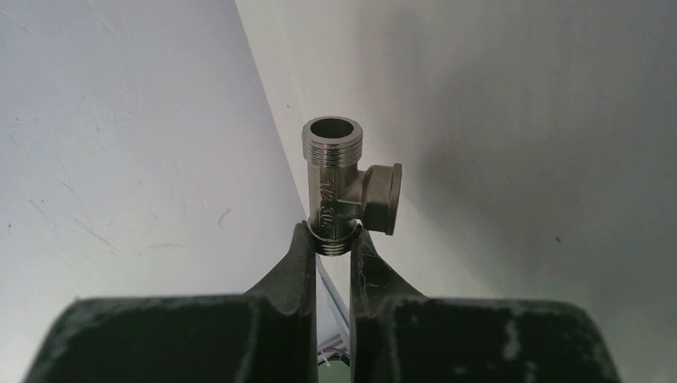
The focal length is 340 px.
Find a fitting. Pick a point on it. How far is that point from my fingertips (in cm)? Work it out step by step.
Where the fingertips would meet: at (336, 233), depth ≈ 14.9 cm
Fitting: at (354, 195), depth ≈ 11.8 cm
Ahead = object depth - fingertip depth = 11.8 - 14.9 = -3.1 cm
Right of the fingertips ≈ 0.6 cm
Down from the fingertips ≈ -1.7 cm
Straight-line distance = √(ahead² + right² + down²) = √((-3.1)² + 0.6² + (-1.7)²) = 3.6 cm
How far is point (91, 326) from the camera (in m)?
0.03
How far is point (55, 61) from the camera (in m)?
0.36
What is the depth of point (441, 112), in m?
0.10
